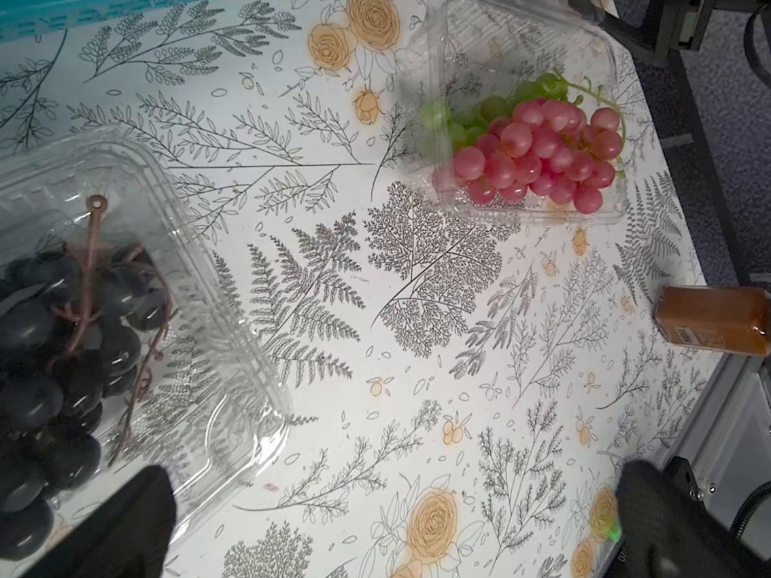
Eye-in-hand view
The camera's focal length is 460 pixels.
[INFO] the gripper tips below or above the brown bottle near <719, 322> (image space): below
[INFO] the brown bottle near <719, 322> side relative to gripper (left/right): right
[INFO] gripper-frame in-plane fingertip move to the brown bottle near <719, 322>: right: 285 mm and down: 162 mm
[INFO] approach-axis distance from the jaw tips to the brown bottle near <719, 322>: 255 mm
